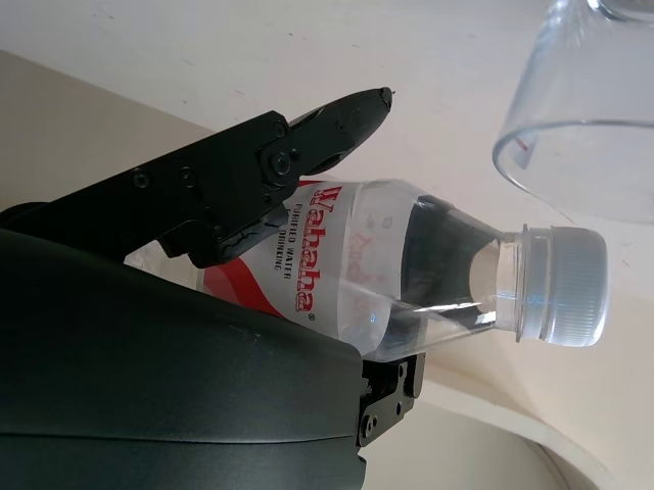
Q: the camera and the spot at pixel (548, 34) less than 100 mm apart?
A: No
